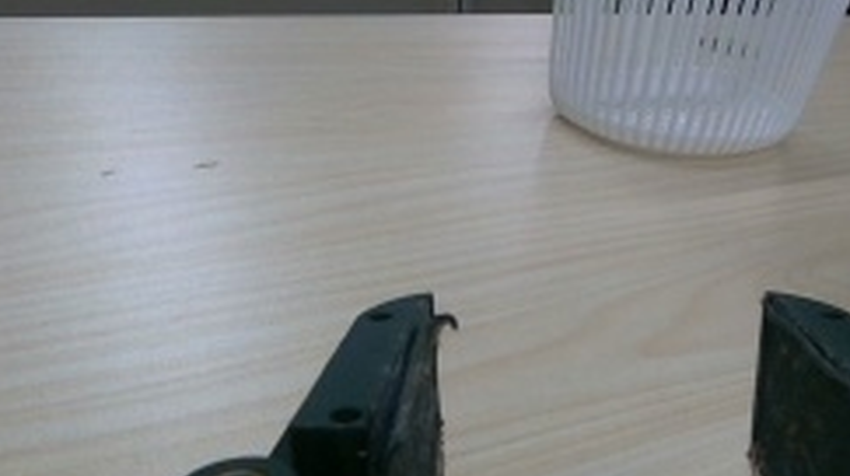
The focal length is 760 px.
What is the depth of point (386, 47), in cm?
42.8
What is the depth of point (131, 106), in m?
0.315
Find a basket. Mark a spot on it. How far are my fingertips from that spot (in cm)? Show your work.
Where the fingertips would meet: at (608, 341), depth ≈ 11.2 cm
Basket: at (704, 22), depth ≈ 30.3 cm
Ahead = object depth − fingertip depth = 30.3 − 11.2 = 19.1 cm
Right of the fingertips ≈ 5.7 cm
Down from the fingertips ≈ -11.6 cm
Straight-line distance = √(ahead² + right² + down²) = √(19.1² + 5.7² + (-11.6)²) = 23.1 cm
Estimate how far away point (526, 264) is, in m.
0.249
